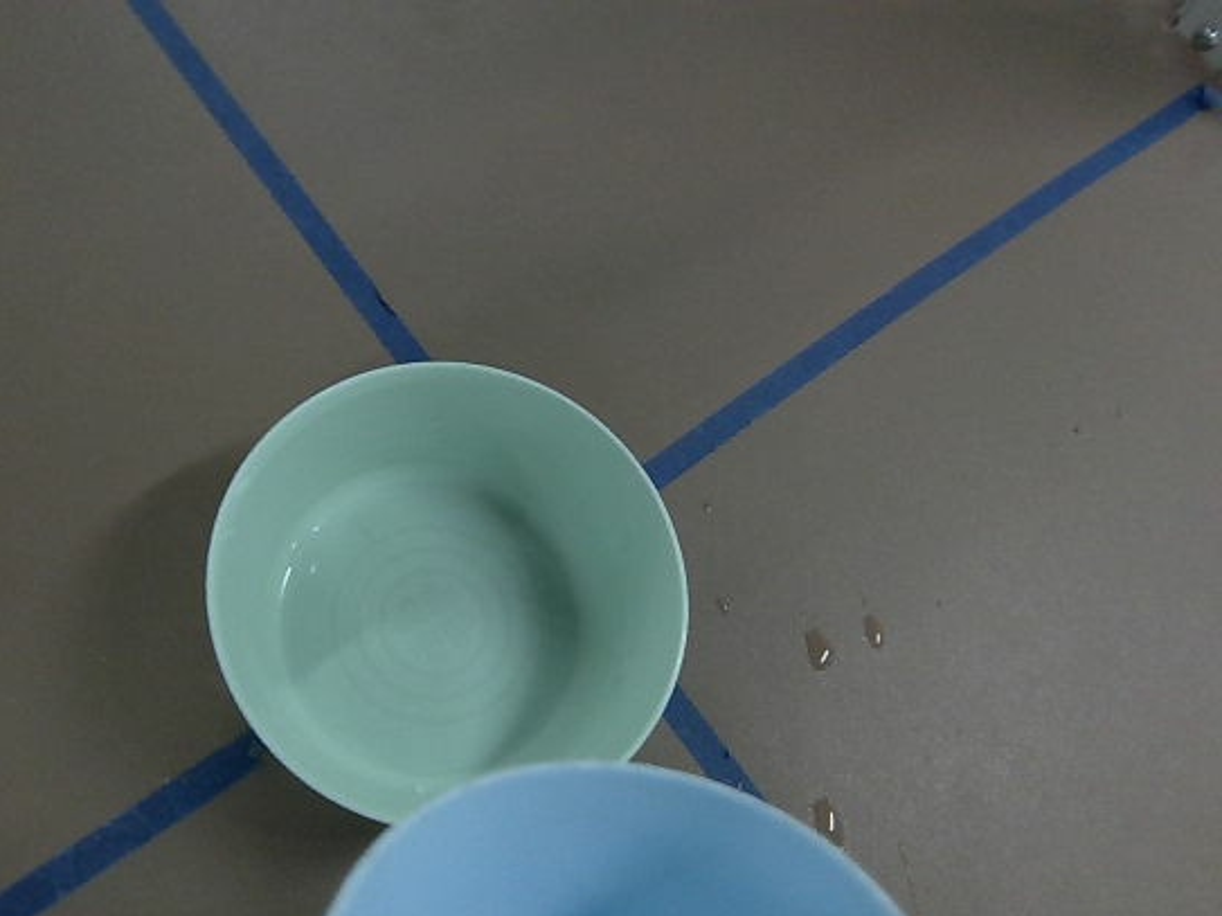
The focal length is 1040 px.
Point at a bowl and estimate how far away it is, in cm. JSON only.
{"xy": [448, 584], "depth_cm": 29.6}
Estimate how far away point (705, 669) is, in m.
0.307
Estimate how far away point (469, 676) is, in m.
0.288
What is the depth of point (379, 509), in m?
0.297
